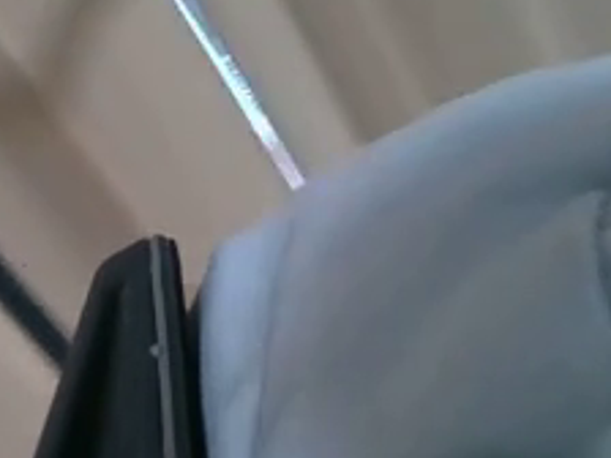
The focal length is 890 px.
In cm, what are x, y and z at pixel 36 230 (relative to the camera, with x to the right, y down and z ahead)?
(-20.2, -0.1, 65.9)

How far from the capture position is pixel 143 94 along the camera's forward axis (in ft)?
2.031

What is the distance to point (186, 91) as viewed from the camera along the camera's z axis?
2.009 ft

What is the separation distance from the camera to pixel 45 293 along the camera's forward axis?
673 mm

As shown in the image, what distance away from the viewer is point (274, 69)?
0.595 meters

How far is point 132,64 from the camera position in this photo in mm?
605

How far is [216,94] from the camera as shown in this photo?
0.610m

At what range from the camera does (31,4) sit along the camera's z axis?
0.582m

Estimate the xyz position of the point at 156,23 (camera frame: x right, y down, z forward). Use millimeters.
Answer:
(-96, -131, 580)

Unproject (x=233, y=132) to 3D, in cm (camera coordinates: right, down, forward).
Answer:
(-5.1, -6.6, 63.0)

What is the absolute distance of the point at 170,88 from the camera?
2.009 ft

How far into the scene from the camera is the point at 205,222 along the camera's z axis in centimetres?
69.7

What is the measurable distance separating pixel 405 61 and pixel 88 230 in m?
0.265
